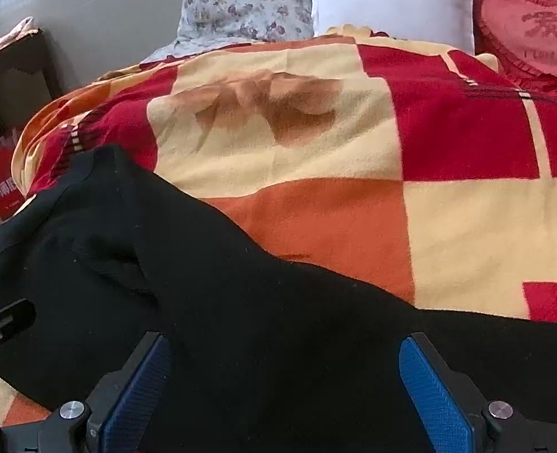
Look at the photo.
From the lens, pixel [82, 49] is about 132 centimetres away.
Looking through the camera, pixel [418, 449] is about 13 centimetres away.
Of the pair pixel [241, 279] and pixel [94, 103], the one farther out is pixel [94, 103].
